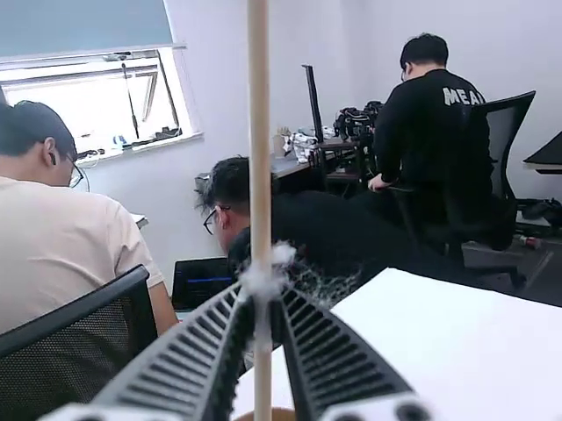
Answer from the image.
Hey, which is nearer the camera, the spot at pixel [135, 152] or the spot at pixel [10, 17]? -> The spot at pixel [10, 17].
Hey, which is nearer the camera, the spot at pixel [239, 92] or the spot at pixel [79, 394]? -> The spot at pixel [79, 394].
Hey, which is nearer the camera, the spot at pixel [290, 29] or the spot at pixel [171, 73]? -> The spot at pixel [171, 73].
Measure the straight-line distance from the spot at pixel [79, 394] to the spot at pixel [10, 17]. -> 1.83 m.
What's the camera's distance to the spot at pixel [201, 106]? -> 2.37 m.
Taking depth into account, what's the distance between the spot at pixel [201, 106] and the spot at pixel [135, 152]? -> 0.50 m.
